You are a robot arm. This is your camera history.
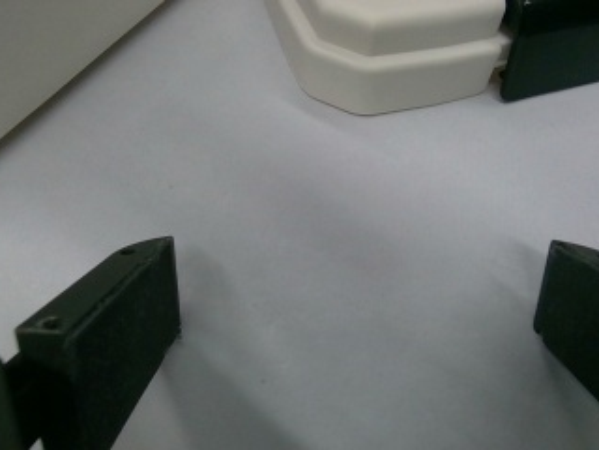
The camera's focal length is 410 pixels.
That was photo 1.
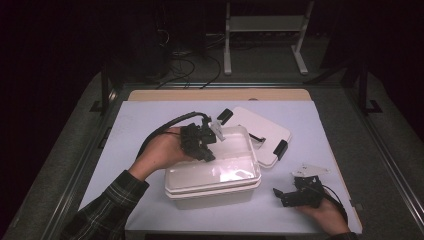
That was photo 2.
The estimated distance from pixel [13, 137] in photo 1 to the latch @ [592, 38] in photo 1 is 18 cm.
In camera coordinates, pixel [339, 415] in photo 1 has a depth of 9 cm.
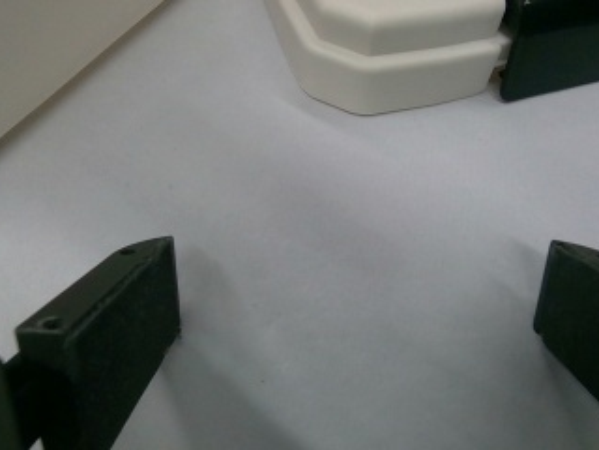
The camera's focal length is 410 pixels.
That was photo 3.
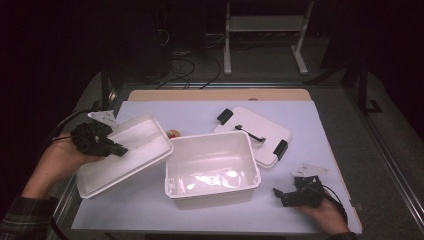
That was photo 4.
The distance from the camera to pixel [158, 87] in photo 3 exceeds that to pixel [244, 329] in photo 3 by 4 cm.
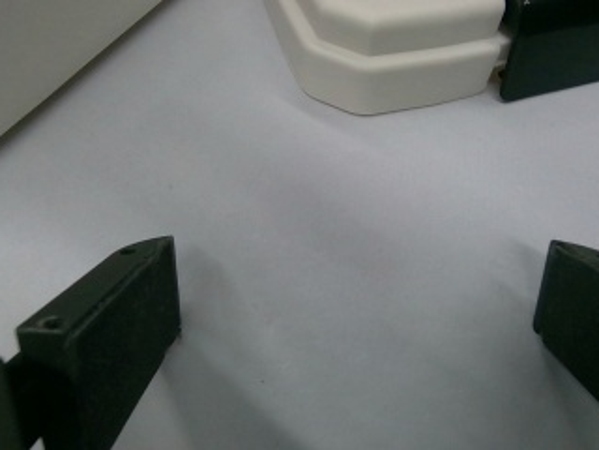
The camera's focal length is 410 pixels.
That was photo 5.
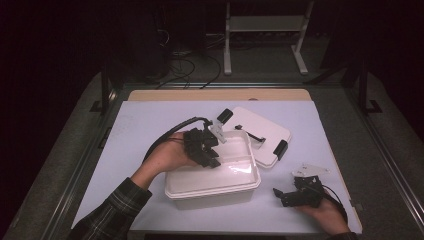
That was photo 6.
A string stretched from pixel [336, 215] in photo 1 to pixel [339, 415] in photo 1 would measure 5 cm.
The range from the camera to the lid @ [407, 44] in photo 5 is 11 cm.
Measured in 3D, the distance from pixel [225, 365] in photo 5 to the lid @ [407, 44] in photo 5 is 9 cm.
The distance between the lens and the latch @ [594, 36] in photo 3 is 12 cm.
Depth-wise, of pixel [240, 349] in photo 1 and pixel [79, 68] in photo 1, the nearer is pixel [240, 349] in photo 1.
